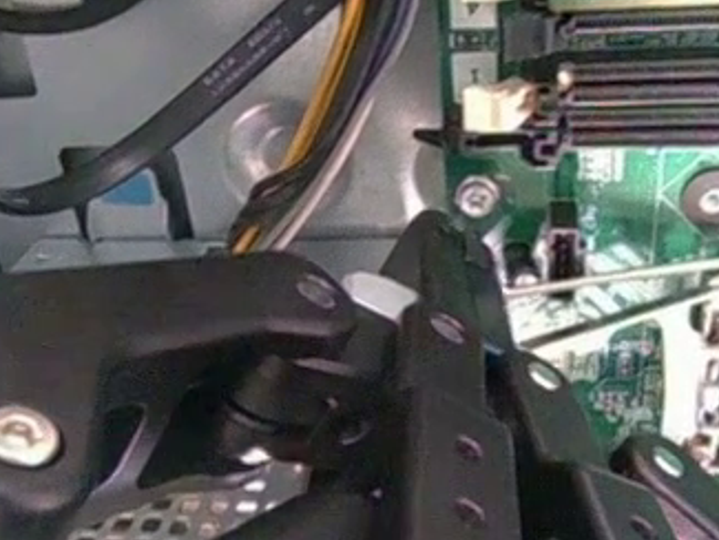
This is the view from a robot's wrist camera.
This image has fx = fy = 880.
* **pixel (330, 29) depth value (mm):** 167
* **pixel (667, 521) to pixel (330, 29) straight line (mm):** 109
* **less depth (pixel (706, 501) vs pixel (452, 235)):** pixel (706, 501)
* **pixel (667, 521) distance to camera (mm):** 95
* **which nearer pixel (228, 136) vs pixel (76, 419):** pixel (76, 419)
